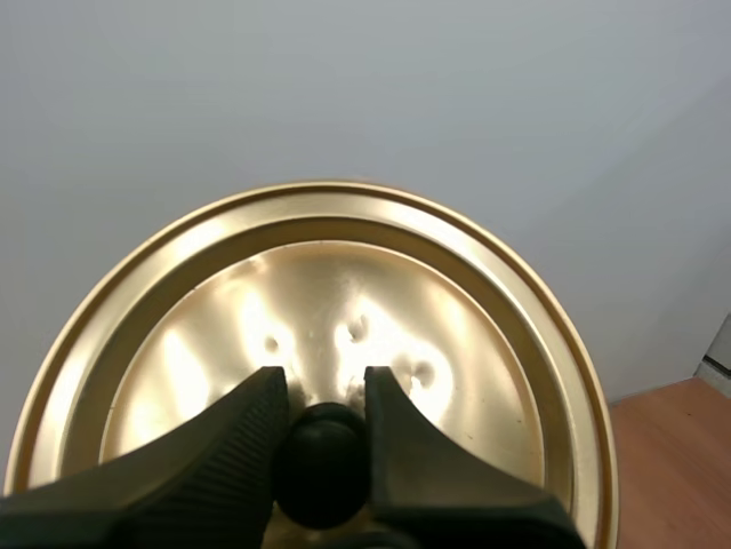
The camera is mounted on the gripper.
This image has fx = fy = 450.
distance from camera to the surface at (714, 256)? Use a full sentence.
From the viewpoint of this photo, the surface at (714, 256) is 56.7 cm away.

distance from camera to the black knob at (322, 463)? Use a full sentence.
From the viewpoint of this photo, the black knob at (322, 463) is 11.2 cm away.

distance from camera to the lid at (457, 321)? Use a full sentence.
From the viewpoint of this photo, the lid at (457, 321) is 14.6 cm away.

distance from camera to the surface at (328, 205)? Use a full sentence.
From the viewpoint of this photo, the surface at (328, 205) is 14.6 cm away.

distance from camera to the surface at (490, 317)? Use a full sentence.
From the viewpoint of this photo, the surface at (490, 317) is 14.6 cm away.

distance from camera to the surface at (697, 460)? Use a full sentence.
From the viewpoint of this photo, the surface at (697, 460) is 58.7 cm away.

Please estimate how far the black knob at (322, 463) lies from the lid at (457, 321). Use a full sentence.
A string stretched from the black knob at (322, 463) to the lid at (457, 321) would measure 6.2 cm.

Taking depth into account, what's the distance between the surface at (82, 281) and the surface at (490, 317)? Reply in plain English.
Straight-line distance, the surface at (82, 281) to the surface at (490, 317): 27.9 cm.

